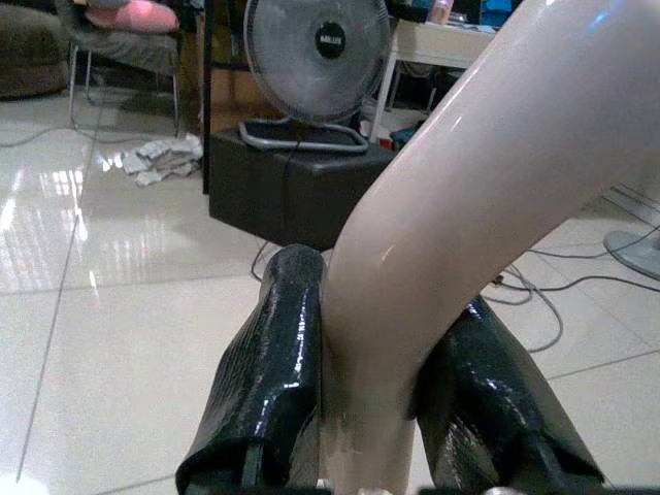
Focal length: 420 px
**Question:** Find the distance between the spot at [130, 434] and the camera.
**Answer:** 75.4 cm or so.

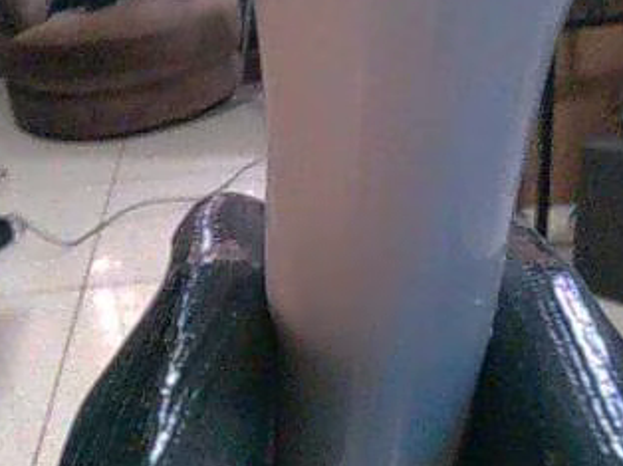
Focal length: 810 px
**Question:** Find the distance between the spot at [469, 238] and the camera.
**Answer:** 6.1 cm or so.

